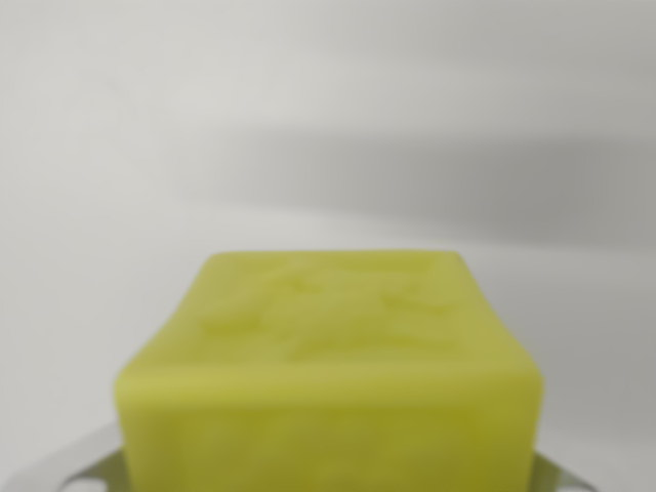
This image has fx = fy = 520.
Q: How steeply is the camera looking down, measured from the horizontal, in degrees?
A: 76°
